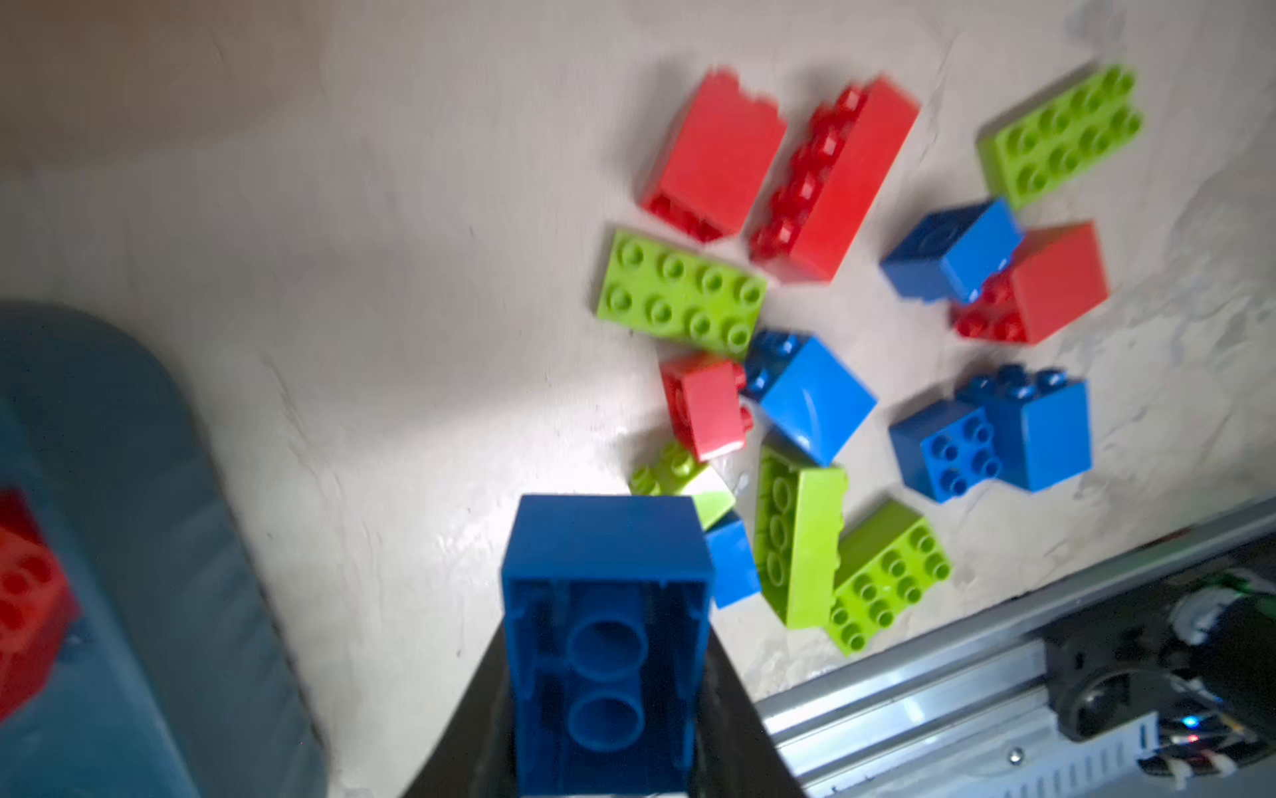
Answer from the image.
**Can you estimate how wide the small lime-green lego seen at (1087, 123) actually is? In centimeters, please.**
3.2 cm.

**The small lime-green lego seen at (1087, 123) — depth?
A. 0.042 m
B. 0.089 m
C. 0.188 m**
C

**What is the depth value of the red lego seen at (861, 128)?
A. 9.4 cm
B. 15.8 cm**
B

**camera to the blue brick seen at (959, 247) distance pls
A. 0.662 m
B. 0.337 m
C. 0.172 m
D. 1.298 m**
C

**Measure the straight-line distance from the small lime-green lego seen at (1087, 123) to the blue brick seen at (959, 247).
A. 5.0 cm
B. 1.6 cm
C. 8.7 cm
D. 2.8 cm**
C

